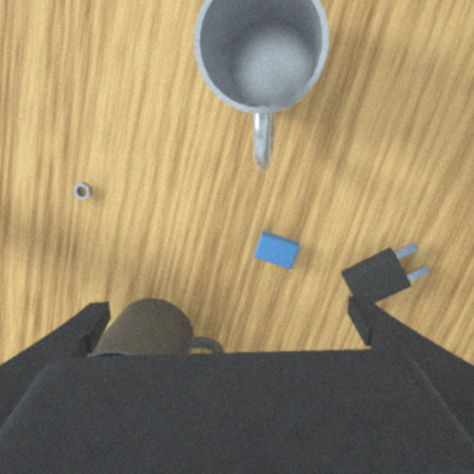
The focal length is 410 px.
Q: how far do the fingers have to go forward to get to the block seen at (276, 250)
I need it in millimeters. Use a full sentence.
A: The forward offset of the block seen at (276, 250) from the gripper's fingertips along the gripper's axis is 165 mm.
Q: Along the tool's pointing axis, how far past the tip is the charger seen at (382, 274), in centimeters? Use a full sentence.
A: Along the gripper's pointing direction, the charger seen at (382, 274) lies ahead of the fingertips by 14.8 cm.
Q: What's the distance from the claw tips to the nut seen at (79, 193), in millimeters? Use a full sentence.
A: The distance separating the nut seen at (79, 193) from the fingertips is 238 mm.
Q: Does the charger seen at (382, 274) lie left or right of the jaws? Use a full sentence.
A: Relative to my fingers, the charger seen at (382, 274) is on my right.
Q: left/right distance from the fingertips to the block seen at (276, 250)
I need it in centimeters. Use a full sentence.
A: For the fingers to line up with the block seen at (276, 250), the hand should shift 3.8 cm right.
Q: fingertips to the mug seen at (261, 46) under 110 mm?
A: No.
